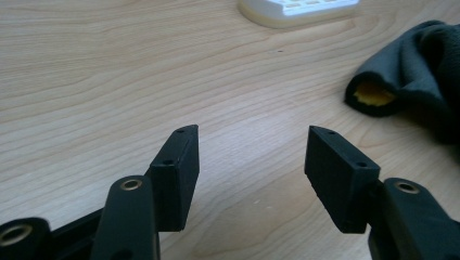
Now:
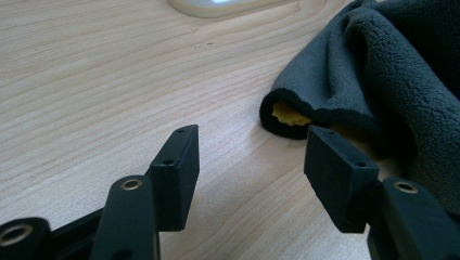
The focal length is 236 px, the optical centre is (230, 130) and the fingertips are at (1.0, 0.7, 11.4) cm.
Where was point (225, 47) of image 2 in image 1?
[293, 55]
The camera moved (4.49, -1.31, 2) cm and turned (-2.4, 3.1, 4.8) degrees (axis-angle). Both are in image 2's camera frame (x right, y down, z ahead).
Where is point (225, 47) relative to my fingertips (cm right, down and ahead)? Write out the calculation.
Same point in image 1: (293, 55)
Lens distortion: small
With the camera's turn undone = (293, 55) rotated by (2.4, -3.1, -4.8) degrees = (273, 40)
Disparity in x = 273 - 225 = 48 px
Pixels from centre = 273 - 230 = 43 px
Depth = (focal length * move right - pixels from centre * move ahead) / disparity = (236 * 4.49 - 43 * 2) / 48 = (1059.64 - 86) / 48 = 973.64 / 48 = 20.3 cm
Right of the camera = (x - centre x) * depth / focal length = (225 - 230) * 20.3 / 236 = -0.4 cm
Down from the camera = (y - centre y) * depth / focal length = (47 - 130) * 20.3 / 236 = -7.1 cm
Offset = (right, down, depth) - fingertips = (-0.4, -7.1, 20.3) - (1.0, 0.7, 11.4) = (-1.4, -7.8, 8.9) cm
Between the fingers? no
